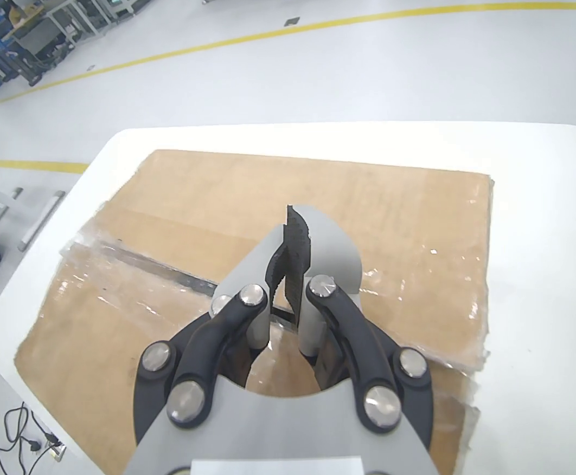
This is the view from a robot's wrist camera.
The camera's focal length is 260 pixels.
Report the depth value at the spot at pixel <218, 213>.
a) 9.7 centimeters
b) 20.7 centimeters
b)
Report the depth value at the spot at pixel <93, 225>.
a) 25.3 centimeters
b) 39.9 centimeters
a)
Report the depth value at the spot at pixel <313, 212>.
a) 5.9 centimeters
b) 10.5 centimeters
b)
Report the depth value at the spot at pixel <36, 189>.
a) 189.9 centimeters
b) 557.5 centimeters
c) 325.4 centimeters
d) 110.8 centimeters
a)
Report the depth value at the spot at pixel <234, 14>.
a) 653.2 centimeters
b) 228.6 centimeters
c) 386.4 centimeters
b)
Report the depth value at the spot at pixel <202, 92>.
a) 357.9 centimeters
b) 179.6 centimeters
b)
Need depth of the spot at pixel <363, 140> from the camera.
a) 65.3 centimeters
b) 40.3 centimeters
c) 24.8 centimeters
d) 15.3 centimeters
b)
